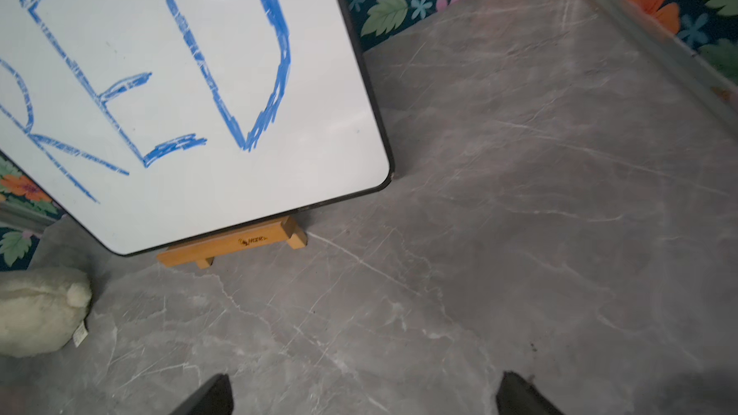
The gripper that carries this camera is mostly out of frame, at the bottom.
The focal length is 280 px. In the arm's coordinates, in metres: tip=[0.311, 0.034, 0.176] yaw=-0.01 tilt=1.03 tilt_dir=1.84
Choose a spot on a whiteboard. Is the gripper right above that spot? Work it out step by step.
Whiteboard: at (312, 159)
Spot straight below the gripper: (441, 395)
Gap right in the image ~ -0.078 m
Gap up in the image ~ 0.179 m
Image right, in the arm's axes = (cos(yaw), sin(yaw)) = (cos(-0.01), sin(-0.01)) = (1.000, -0.010)
Image up, in the arm's axes = (-sin(yaw), cos(yaw)) = (0.010, 1.000)
Move = gap right * image right + gap up * image up = -0.078 * (1.000, -0.010) + 0.179 * (0.010, 1.000) = (-0.076, 0.180) m
Goal = tip + move = (0.311, 0.034) + (-0.076, 0.180) = (0.235, 0.214) m
Length of the move = sqrt((-0.076)**2 + 0.180**2) = 0.195 m
Lined up (within 0.02 m)? 0.195 >= 0.02, so no
